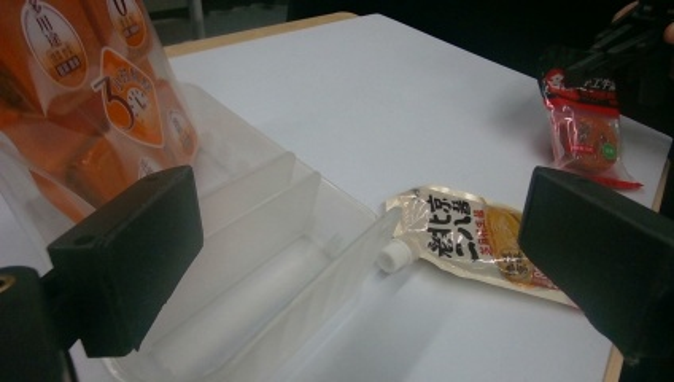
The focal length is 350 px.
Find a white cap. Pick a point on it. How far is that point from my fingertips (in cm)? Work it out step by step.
Where the fingertips would meet: pixel (351, 176), depth ≈ 10.8 cm
White cap: pixel (396, 258), depth ≈ 23.1 cm
Ahead = object depth - fingertip depth = 23.1 - 10.8 = 12.3 cm
Right of the fingertips ≈ 3.5 cm
Down from the fingertips ≈ 5.0 cm
Total distance = √(ahead² + right² + down²) = √(12.3² + 3.5² + 5.0²) = 13.7 cm
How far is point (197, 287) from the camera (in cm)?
18.9
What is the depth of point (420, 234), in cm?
26.1
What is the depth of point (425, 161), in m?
0.344
